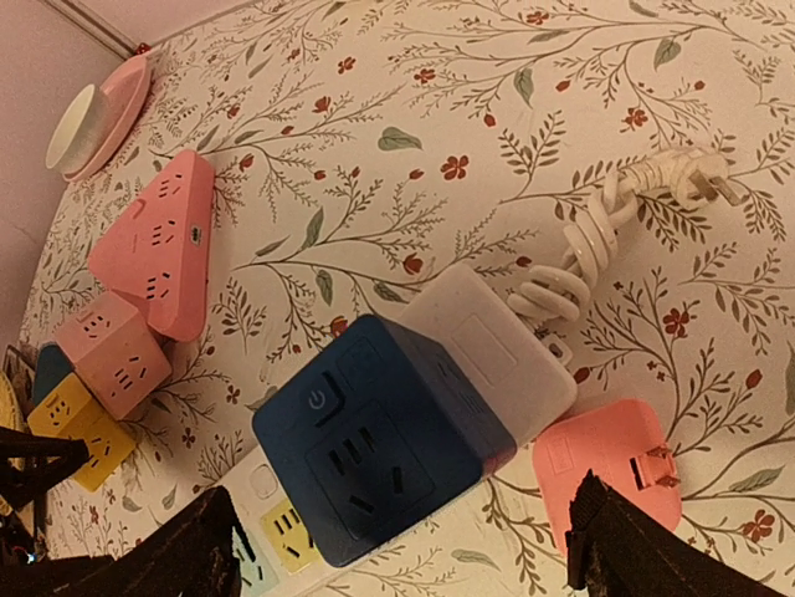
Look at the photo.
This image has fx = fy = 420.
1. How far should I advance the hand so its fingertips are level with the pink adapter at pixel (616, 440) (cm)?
4.7 centimeters
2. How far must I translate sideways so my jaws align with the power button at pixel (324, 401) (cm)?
Left: 2.3 centimeters
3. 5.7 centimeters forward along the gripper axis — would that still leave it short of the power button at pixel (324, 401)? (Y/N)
N
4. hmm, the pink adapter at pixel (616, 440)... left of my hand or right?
Right
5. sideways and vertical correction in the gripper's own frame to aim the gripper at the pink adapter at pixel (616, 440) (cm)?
Right: 8.6 centimeters, down: 2.9 centimeters
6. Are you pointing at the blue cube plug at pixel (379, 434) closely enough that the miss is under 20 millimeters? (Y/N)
Y
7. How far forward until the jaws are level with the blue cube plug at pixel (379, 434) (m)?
0.024 meters
